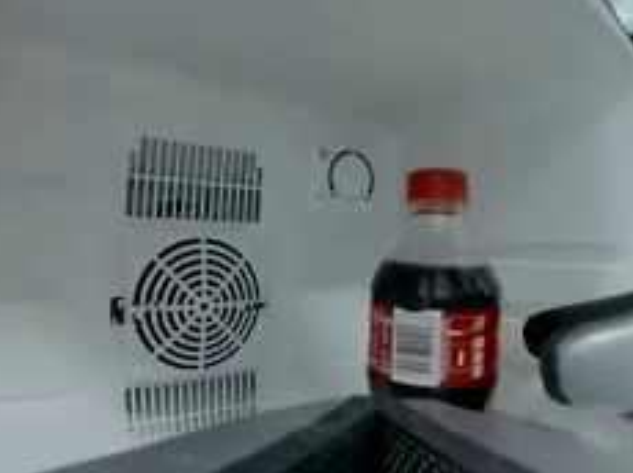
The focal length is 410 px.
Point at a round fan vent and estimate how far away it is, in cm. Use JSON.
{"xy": [202, 303], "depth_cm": 23.9}
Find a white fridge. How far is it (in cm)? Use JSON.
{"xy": [42, 4], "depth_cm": 14.1}
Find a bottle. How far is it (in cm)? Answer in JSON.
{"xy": [436, 309], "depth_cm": 16.6}
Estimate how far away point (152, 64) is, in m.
0.215
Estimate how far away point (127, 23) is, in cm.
16.9
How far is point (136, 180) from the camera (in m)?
0.218
